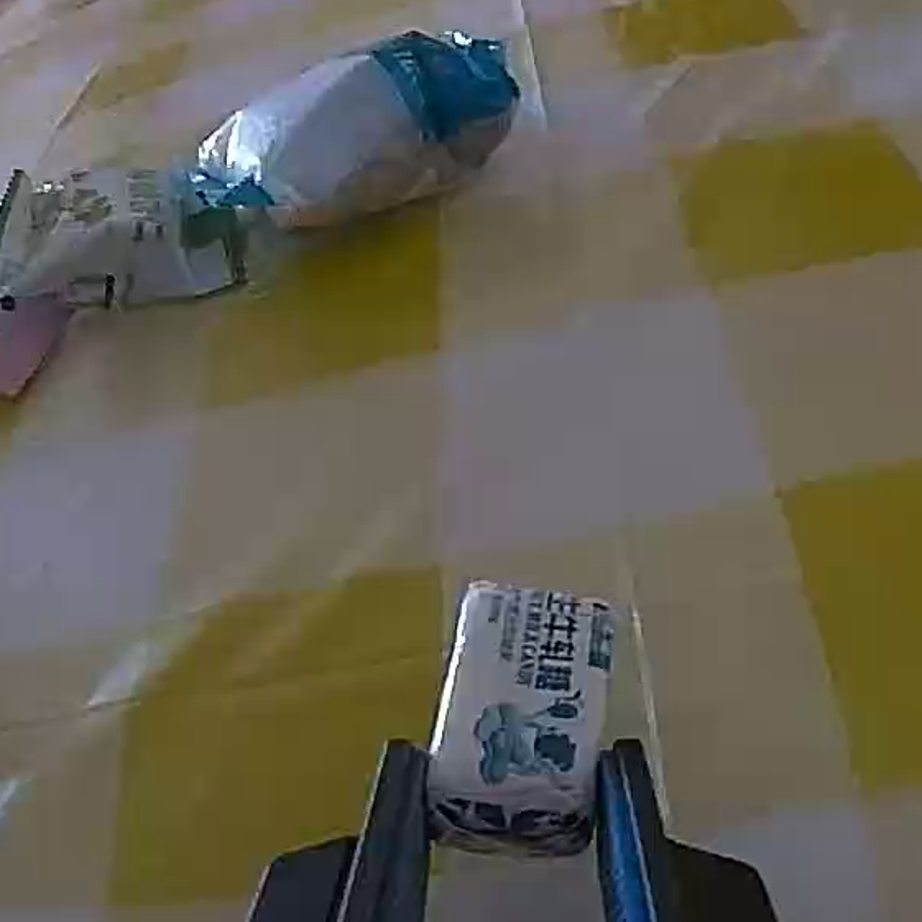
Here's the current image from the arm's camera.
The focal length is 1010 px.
true width of the white nut packet seen at column 511, row 765 (mm): 19
